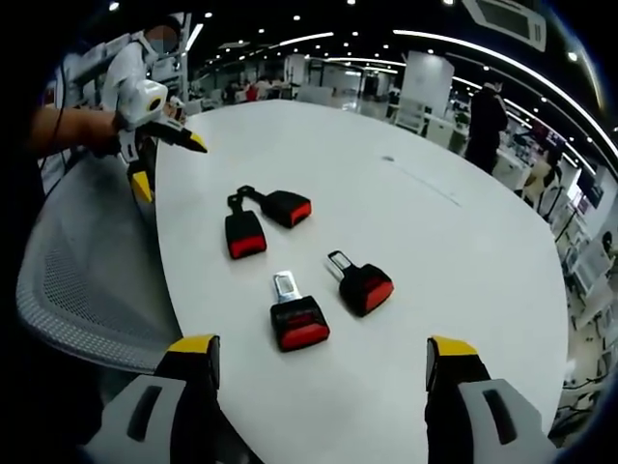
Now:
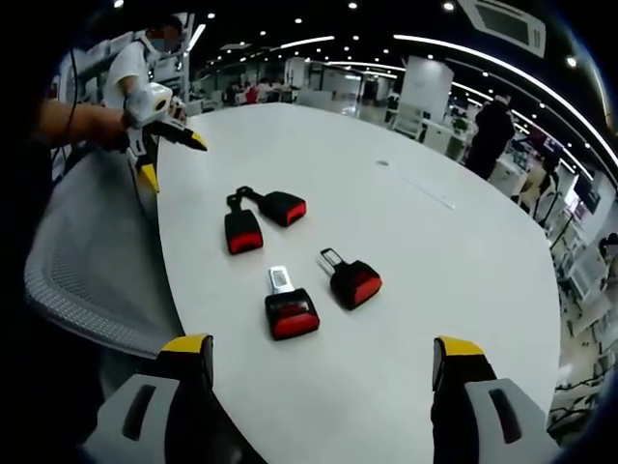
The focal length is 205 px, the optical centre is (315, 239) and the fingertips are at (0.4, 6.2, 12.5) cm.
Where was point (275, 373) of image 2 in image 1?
[283, 386]
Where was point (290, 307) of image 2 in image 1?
[298, 317]
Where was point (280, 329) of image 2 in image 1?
[287, 341]
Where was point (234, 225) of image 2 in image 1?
[235, 228]
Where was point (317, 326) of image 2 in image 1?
[326, 336]
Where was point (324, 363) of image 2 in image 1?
[333, 373]
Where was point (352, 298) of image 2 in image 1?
[364, 304]
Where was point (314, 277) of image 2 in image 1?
[321, 282]
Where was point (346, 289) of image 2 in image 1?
[356, 294]
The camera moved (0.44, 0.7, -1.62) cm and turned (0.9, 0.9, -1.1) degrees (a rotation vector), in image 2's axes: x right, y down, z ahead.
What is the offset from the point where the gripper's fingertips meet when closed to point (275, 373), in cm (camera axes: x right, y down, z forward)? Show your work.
Same point in image 1: (283, 386)
Lens distortion: too large to triangulate
Depth by eye ≈ 16.8 cm
Right of the camera ≈ -3.9 cm
Down from the camera ≈ 13.3 cm
Offset = (right, down, depth) − fingertips = (-3.9, 13.3, 16.8) − (0.4, 6.2, 12.5) = (-4.3, 7.1, 4.3) cm
Between the fingers? no
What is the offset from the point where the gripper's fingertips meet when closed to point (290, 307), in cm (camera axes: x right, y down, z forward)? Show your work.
Same point in image 1: (298, 317)
Lens distortion: too large to triangulate
Depth by eye ≈ 20.1 cm
Right of the camera ≈ -2.6 cm
Down from the camera ≈ 7.0 cm
Offset = (right, down, depth) − fingertips = (-2.6, 7.0, 20.1) − (0.4, 6.2, 12.5) = (-3.0, 0.8, 7.6) cm
Between the fingers? no
